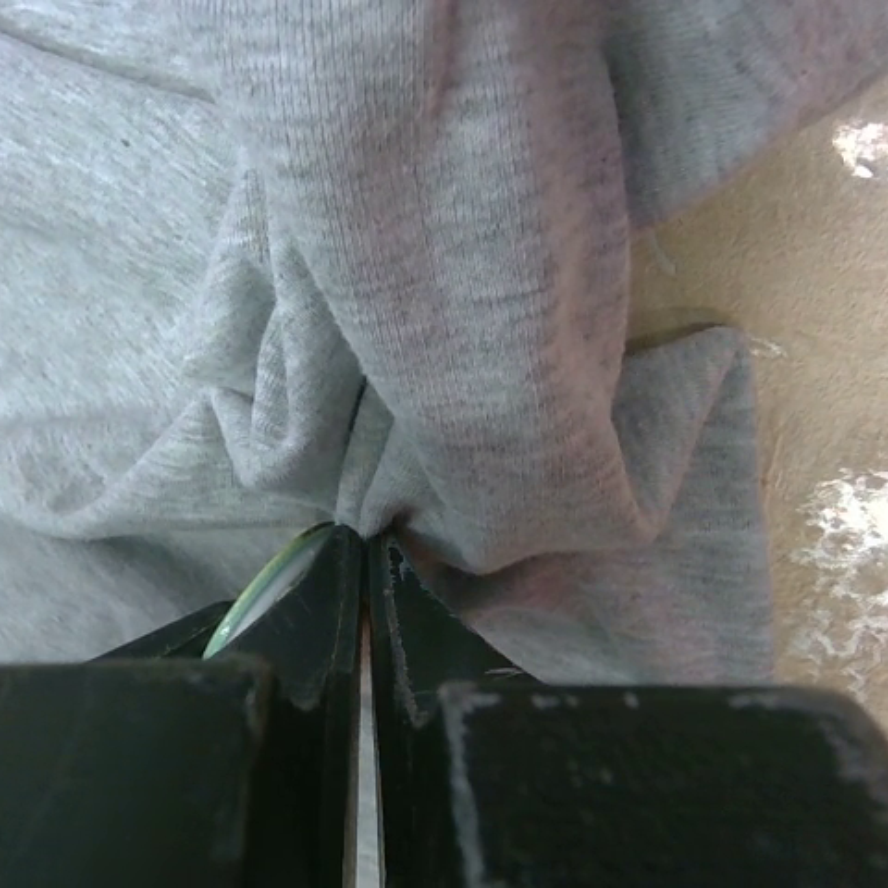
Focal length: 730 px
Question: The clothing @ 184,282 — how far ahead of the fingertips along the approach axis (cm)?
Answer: 5.1

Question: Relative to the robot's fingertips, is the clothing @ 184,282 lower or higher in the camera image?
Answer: higher

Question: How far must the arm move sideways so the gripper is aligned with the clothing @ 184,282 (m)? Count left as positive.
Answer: 0.041

